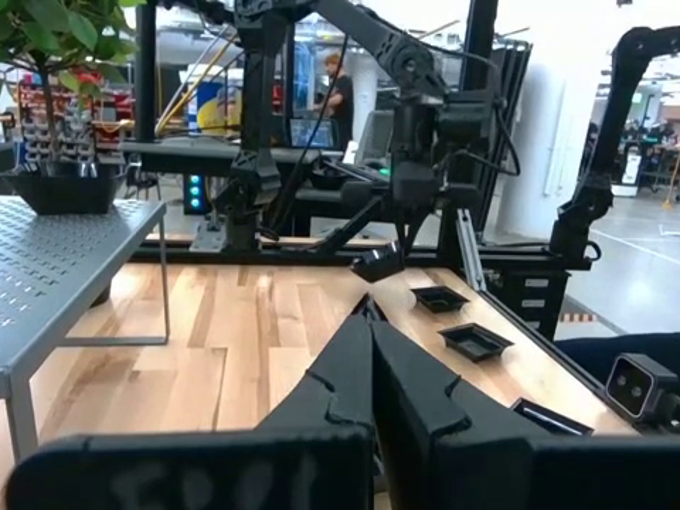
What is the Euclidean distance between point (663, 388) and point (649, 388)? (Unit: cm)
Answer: 1
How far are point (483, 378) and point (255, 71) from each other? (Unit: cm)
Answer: 51
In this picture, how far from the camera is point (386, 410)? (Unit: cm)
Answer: 8
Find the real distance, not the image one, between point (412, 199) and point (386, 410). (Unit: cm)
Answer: 57
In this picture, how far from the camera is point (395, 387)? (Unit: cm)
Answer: 8
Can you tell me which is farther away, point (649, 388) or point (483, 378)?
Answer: point (483, 378)
